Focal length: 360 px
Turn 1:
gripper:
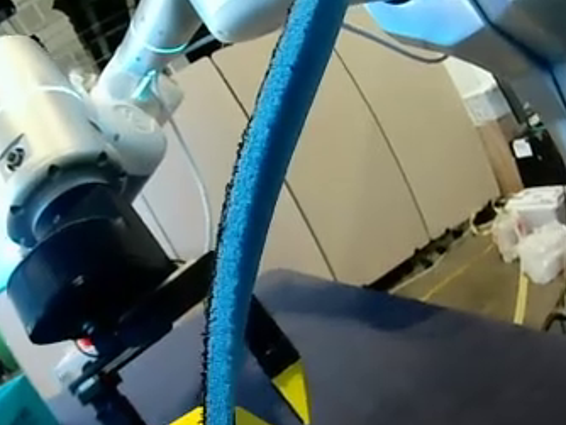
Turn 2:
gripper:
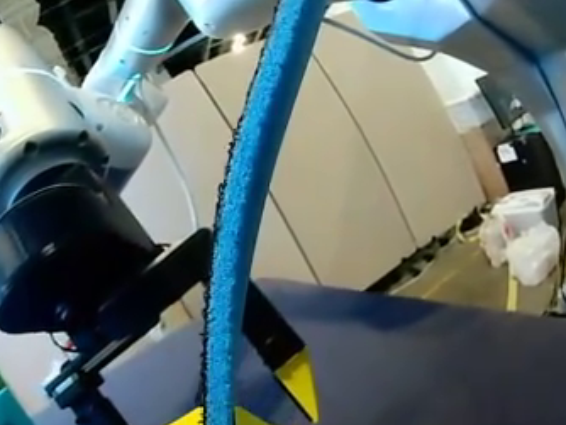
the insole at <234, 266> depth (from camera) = 3 in
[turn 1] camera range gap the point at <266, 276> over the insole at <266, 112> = 37 in
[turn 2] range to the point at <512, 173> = 83 in
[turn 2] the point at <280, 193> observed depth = 89 in
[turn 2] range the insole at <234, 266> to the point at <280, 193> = 86 in
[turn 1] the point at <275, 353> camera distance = 7 in
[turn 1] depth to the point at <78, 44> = 173 in
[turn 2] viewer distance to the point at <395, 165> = 98 in
